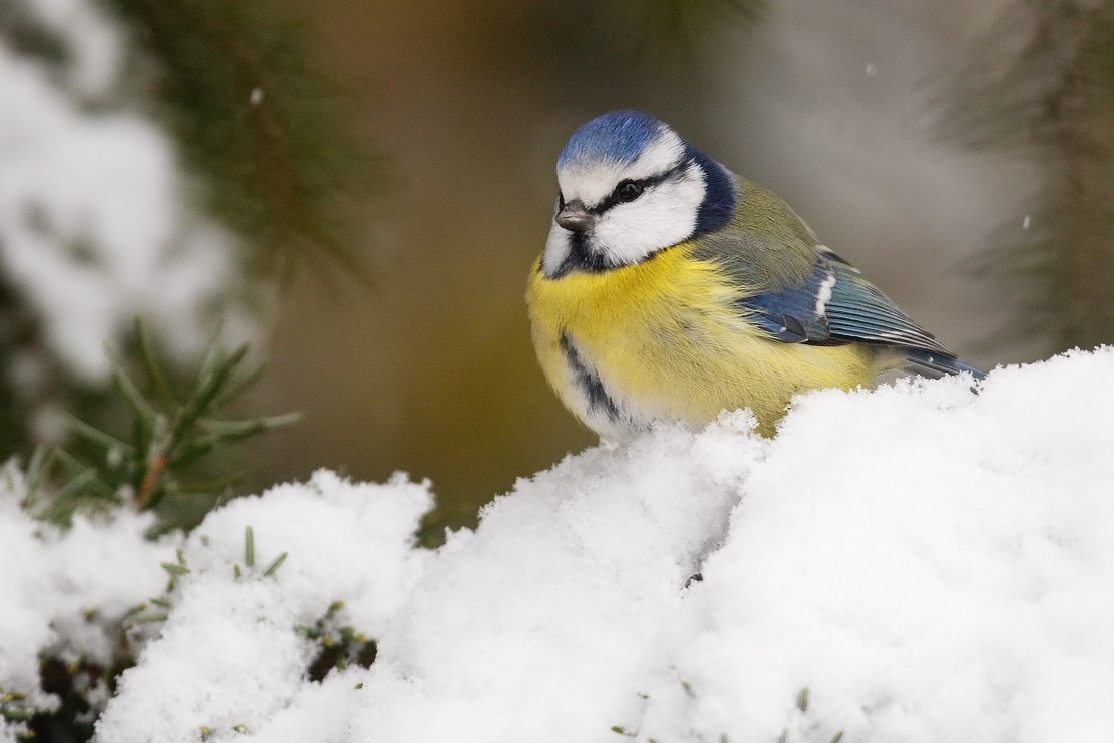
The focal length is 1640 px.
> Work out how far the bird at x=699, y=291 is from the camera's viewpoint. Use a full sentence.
The camera sees the bird at x=699, y=291 at a depth of 34.8 cm.
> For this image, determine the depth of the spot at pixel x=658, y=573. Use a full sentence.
Relative to the camera, the spot at pixel x=658, y=573 sits at a depth of 23.6 cm.
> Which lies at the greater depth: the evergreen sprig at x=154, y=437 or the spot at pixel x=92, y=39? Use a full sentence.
Of the evergreen sprig at x=154, y=437 and the spot at pixel x=92, y=39, the more remote from the camera is the spot at pixel x=92, y=39.
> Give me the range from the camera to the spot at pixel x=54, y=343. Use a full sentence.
The depth at the spot at pixel x=54, y=343 is 34.8 cm.
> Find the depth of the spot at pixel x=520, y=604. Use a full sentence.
The z-distance from the camera to the spot at pixel x=520, y=604 is 23.7 cm.
